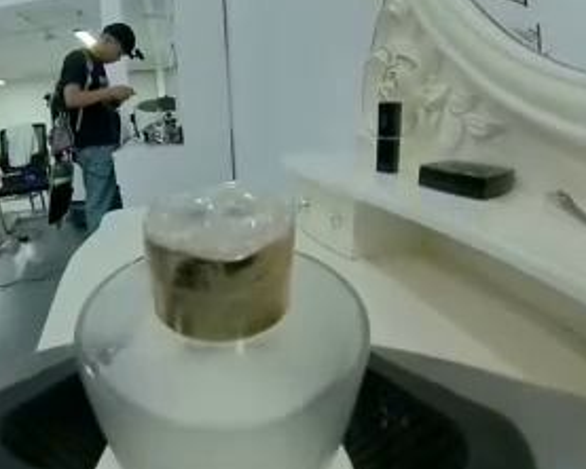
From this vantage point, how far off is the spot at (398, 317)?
25.9 cm
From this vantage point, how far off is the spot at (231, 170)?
150.2 cm
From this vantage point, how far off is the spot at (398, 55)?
34.4 cm
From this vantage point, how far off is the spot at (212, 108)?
135.7 cm
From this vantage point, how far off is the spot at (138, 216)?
47.1 cm
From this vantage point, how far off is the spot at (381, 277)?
31.7 cm
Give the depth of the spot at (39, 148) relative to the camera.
207.3 cm
